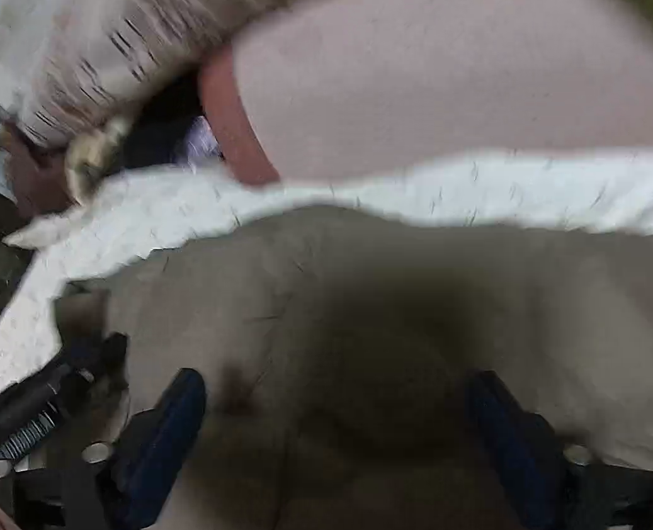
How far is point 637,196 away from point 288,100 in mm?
349

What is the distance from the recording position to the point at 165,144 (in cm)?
55.6

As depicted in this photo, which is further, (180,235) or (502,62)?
(180,235)

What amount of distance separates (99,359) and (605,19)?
0.438 m

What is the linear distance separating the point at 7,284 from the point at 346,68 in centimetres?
112.2

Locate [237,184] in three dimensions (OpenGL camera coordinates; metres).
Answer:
(-0.118, 0.107, -0.494)

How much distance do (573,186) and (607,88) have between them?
98mm

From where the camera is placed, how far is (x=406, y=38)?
0.299 meters

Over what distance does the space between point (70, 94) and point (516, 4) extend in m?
0.586

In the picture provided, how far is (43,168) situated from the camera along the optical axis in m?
0.535

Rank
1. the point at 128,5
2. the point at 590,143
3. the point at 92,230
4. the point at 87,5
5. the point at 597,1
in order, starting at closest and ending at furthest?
the point at 597,1, the point at 590,143, the point at 128,5, the point at 87,5, the point at 92,230

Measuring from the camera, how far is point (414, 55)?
0.995 ft

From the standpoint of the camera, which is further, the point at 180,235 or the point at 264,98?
the point at 180,235

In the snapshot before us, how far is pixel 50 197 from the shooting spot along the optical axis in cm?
57.4

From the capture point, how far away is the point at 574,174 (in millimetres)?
281

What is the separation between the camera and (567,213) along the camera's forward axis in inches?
10.48

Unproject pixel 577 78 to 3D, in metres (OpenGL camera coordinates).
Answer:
(0.213, 0.161, -0.251)

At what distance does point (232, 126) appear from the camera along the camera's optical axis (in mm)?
433

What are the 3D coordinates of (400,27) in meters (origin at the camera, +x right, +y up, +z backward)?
(0.065, 0.215, -0.297)

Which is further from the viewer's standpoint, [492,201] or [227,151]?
[227,151]

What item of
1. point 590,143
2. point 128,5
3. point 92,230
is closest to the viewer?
point 590,143

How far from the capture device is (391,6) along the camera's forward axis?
293 millimetres

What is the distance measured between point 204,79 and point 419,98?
272mm
